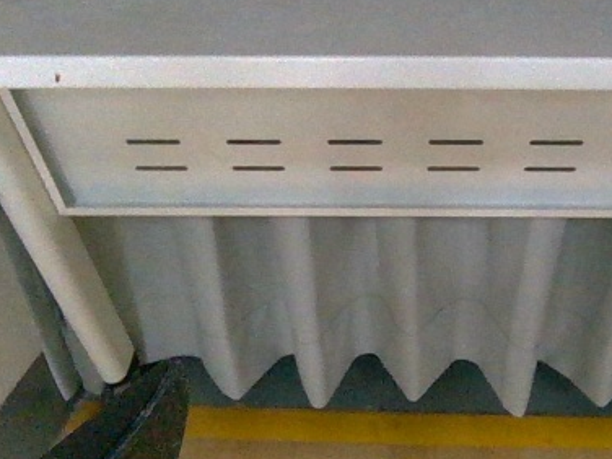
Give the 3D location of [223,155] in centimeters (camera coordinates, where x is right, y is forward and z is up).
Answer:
(-7.1, 58.2, 6.5)

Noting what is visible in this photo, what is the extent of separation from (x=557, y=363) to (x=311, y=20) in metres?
0.550

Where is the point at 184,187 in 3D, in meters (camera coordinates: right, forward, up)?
(-0.109, 0.612, 0.038)

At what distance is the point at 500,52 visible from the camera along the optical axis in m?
0.379

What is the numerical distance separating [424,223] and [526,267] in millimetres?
118

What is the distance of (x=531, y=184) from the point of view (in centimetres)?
56.9

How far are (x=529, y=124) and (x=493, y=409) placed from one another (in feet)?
1.477

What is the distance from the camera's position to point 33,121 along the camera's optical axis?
1.879ft

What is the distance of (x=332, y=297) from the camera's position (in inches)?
28.84

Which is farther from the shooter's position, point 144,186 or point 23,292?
point 23,292

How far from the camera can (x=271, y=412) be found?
85.1 centimetres

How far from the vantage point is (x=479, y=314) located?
73.7cm

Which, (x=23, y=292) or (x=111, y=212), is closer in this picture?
(x=111, y=212)

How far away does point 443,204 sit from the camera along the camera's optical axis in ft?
1.983

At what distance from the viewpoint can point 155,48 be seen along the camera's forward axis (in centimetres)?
40.8

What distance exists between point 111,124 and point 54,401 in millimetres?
409

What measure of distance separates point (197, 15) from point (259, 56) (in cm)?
9.1

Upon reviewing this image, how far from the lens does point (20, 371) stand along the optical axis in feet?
2.483

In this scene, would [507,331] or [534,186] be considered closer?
[534,186]

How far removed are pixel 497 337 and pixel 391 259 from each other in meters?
0.172

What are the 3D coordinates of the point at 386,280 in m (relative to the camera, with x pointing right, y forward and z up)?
(0.090, 0.715, -0.057)
